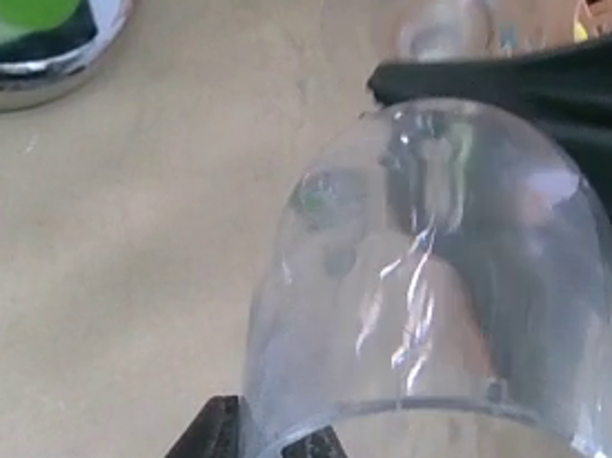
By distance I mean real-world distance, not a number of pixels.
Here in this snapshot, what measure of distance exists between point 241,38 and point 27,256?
0.510 feet

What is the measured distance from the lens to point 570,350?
13.4 centimetres

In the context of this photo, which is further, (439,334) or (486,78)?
(486,78)

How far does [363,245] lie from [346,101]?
1.073 feet

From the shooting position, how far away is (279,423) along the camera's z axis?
127 mm

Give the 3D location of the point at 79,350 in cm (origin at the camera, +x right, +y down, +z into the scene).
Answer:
(-8.9, 4.8, 33.9)

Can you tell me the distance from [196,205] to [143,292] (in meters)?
0.049

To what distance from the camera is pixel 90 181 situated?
355 mm

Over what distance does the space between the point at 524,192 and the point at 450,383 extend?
4.9 centimetres

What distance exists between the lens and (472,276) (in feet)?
0.447

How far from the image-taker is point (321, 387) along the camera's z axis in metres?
0.126

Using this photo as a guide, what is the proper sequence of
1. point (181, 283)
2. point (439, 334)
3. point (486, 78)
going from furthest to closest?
1. point (181, 283)
2. point (486, 78)
3. point (439, 334)

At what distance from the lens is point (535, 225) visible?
15.1 cm

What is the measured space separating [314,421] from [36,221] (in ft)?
0.788

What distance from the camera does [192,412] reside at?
367 mm

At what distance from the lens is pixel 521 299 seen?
135mm

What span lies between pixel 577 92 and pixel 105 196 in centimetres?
20.5

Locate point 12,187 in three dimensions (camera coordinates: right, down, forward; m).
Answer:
(-0.113, -0.016, 0.333)

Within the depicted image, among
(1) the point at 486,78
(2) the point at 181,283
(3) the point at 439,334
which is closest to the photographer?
(3) the point at 439,334

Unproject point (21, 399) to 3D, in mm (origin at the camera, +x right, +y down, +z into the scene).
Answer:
(-106, 64, 320)

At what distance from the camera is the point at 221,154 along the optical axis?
0.401 metres
